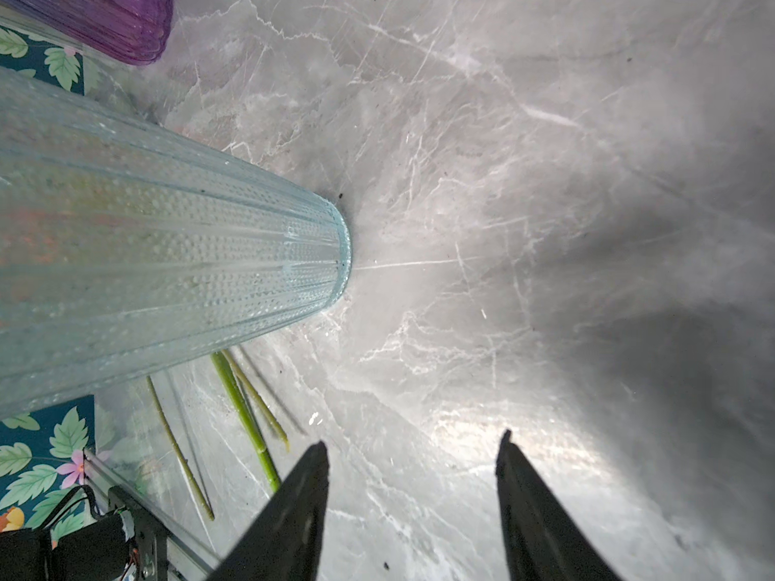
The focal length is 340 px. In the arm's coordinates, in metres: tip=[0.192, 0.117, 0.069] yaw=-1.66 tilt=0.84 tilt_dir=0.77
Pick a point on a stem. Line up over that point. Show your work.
Stem: at (180, 457)
Spot straight below the gripper: (498, 402)
Error right in the image ≈ -0.339 m
Error up in the image ≈ -0.120 m
Image right, in the arm's axes = (cos(yaw), sin(yaw)) = (cos(-1.66), sin(-1.66)) = (-0.089, -0.996)
Image up, in the arm's axes = (-sin(yaw), cos(yaw)) = (0.996, -0.089)
Move = error right · image right + error up · image up = -0.339 · (-0.089, -0.996) + (-0.120) · (0.996, -0.089) = (-0.089, 0.348) m
Target = tip + move = (0.192, 0.117) + (-0.089, 0.348) = (0.103, 0.465) m
Distance to move = √((-0.089)² + 0.348²) = 0.359 m
Lined up already (within 0.02 m)? 0.359 ≥ 0.02, so no
